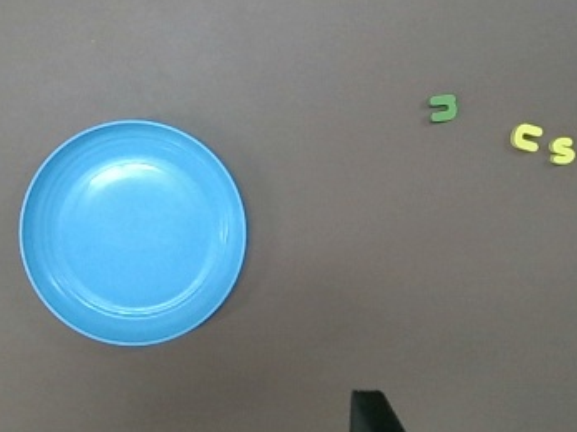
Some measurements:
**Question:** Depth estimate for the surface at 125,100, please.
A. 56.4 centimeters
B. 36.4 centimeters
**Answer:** A

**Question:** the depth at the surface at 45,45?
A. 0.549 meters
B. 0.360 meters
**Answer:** A

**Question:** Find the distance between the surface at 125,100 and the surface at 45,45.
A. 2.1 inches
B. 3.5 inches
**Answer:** B

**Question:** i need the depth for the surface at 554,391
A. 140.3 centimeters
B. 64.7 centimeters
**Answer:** B

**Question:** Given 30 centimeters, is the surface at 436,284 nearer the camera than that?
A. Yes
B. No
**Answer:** B

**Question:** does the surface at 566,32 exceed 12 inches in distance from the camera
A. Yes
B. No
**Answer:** A

